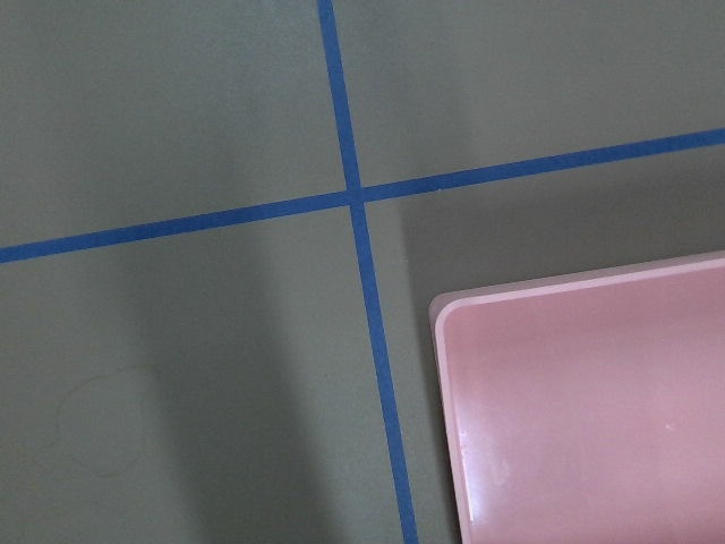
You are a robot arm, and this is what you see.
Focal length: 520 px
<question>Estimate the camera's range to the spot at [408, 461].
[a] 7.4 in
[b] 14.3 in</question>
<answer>[b]</answer>
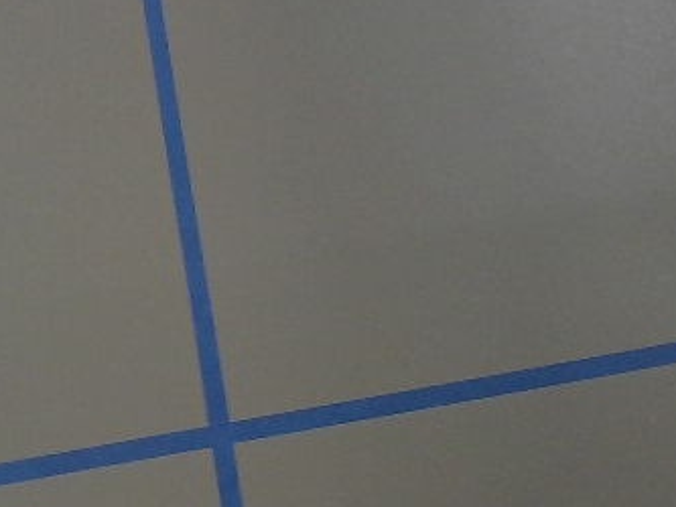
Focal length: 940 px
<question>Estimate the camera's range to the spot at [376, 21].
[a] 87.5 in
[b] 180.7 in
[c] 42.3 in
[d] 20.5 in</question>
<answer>[d]</answer>
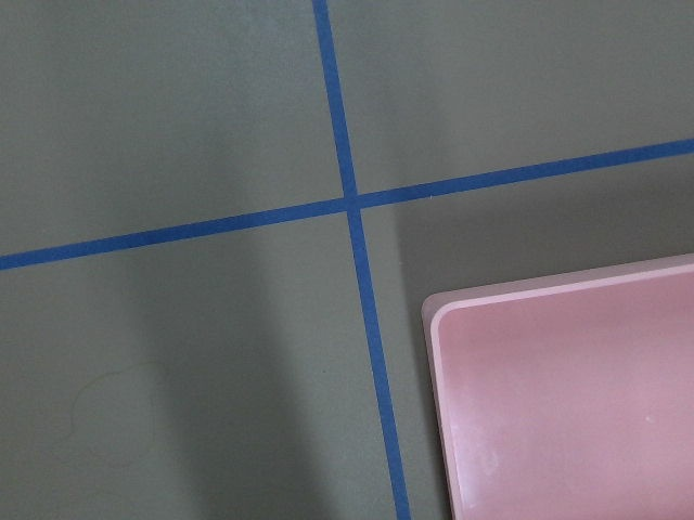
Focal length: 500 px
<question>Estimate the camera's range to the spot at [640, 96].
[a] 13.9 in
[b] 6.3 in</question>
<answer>[a]</answer>
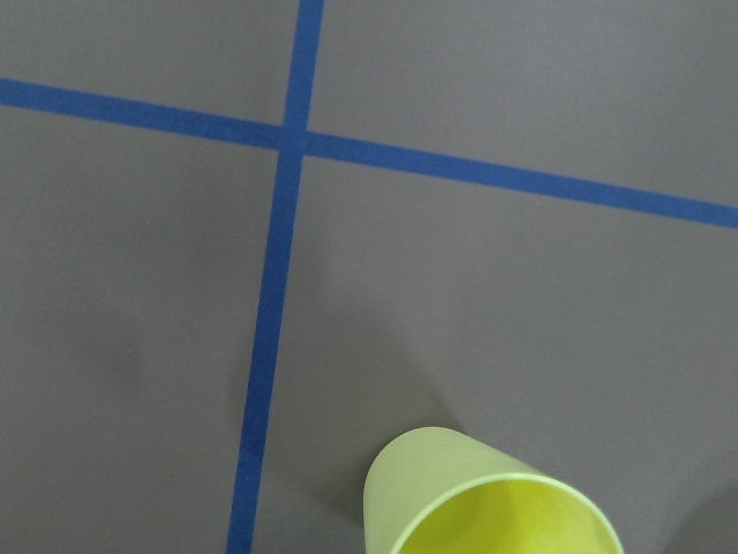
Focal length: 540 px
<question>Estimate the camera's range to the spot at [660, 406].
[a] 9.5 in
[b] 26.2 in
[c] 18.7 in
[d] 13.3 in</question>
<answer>[a]</answer>
